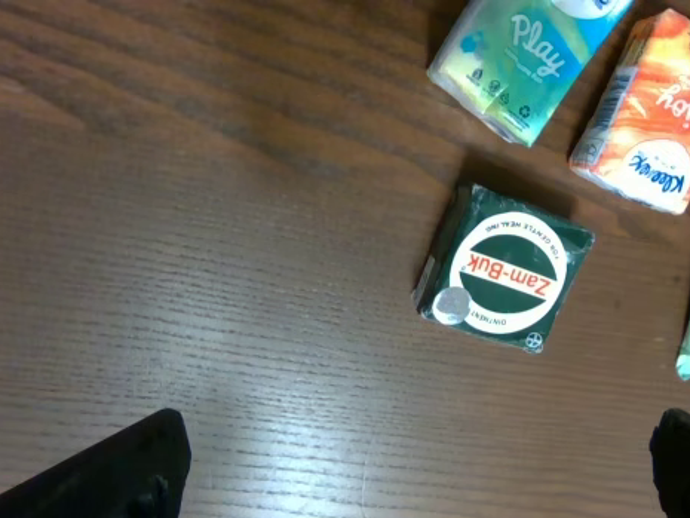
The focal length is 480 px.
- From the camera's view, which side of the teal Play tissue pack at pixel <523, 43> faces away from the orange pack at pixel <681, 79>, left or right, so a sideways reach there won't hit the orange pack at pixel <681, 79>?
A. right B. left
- B
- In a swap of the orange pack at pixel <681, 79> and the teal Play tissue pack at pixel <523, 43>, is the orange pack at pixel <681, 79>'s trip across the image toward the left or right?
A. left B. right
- A
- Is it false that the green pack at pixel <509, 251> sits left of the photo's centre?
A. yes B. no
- A
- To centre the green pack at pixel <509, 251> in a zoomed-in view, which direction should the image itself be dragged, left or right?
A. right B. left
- B
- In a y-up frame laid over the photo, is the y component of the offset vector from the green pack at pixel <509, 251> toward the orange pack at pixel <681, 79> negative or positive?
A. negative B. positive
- B
